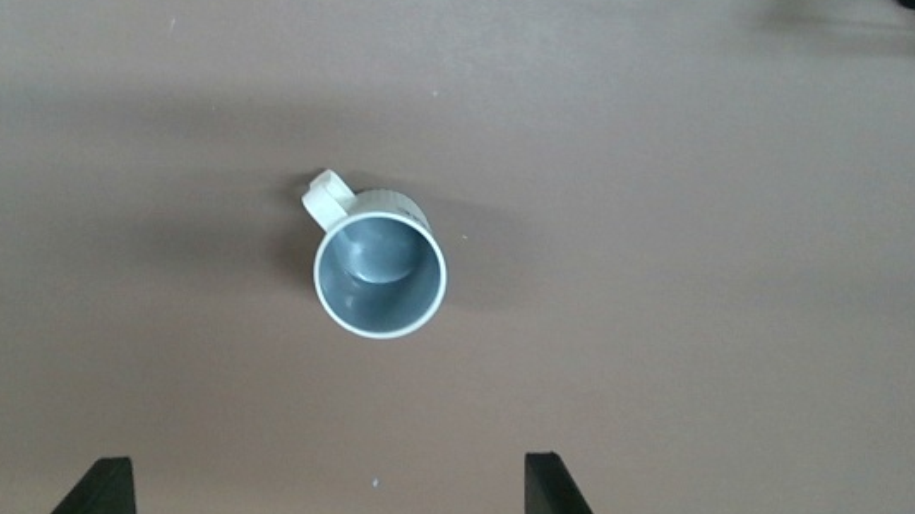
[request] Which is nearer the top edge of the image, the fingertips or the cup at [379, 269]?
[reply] the cup at [379, 269]
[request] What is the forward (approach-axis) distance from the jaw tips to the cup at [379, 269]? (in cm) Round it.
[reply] 35 centimetres
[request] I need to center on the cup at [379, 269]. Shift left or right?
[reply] right
